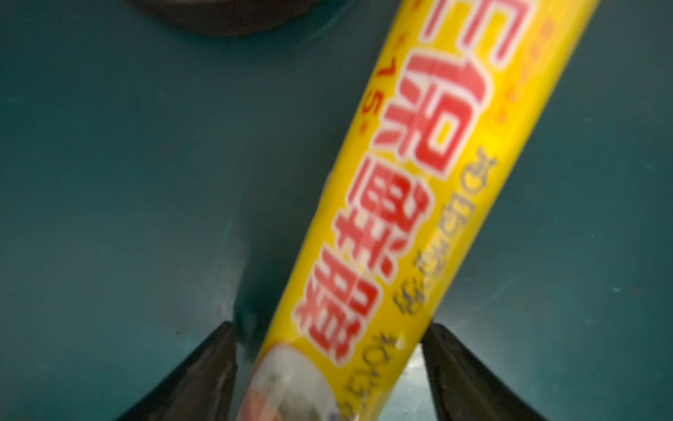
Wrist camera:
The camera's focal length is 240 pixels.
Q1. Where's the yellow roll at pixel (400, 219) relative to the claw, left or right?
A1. Right.

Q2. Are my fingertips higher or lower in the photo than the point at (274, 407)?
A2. Higher.

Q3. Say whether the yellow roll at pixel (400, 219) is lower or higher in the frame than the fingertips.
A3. Higher.

